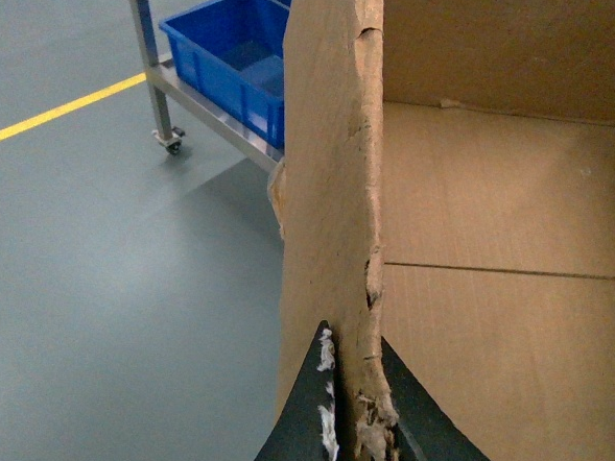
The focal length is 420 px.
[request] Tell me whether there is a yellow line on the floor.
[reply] Yes, a yellow line runs across the floor.
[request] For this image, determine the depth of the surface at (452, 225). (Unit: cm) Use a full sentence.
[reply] The camera's distance to the surface at (452, 225) comes out to 31.0 cm.
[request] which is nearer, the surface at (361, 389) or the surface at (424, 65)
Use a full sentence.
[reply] Looking at the surface at (361, 389) and the surface at (424, 65), the camera sits closer to the surface at (361, 389).
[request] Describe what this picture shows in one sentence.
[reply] A dark gripper is at the worn edge of an open cardboard box, with a blue bin on a wheeled metal frame and a grey floor with a yellow line in the background.
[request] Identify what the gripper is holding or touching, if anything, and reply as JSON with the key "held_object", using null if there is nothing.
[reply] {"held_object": "cardboard box wall"}
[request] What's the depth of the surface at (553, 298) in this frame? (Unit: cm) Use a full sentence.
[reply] Seen from the camera, the surface at (553, 298) lies at a depth of 29.4 cm.
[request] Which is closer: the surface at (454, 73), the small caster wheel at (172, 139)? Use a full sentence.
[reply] When the surface at (454, 73) and the small caster wheel at (172, 139) are compared by distance to the camera, the closer is the surface at (454, 73).
